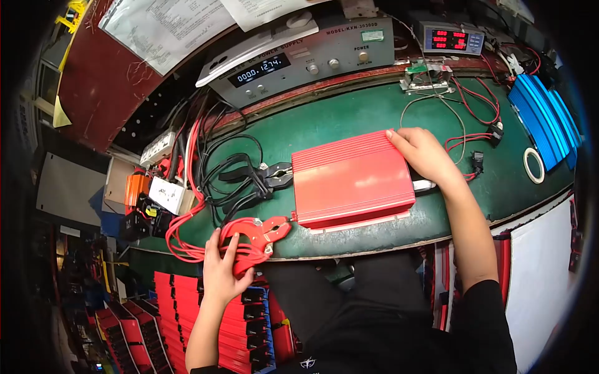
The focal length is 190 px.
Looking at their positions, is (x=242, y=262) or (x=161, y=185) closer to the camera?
(x=242, y=262)

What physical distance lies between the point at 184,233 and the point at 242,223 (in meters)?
0.280

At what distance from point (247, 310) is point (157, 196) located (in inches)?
20.23

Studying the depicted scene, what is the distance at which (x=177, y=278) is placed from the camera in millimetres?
691

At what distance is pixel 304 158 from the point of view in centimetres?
36.0

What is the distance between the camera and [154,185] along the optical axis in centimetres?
57.4

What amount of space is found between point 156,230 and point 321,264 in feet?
2.446

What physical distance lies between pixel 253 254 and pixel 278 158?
23.1cm

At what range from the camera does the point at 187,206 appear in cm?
51.6

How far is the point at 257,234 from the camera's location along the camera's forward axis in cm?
39.8

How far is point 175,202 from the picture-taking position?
49.2cm

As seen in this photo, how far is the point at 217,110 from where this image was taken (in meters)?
0.526

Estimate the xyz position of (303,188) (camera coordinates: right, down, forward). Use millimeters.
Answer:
(30, -7, 749)

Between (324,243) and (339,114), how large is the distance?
0.297 metres

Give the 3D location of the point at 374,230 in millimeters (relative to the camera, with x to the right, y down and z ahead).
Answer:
(149, 76, 338)

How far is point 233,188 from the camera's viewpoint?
19.74 inches

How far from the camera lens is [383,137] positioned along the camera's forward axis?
308 mm

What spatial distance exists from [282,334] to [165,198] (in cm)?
78.0

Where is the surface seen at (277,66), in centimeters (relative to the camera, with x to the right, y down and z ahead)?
(-4.1, -27.0, 35.4)
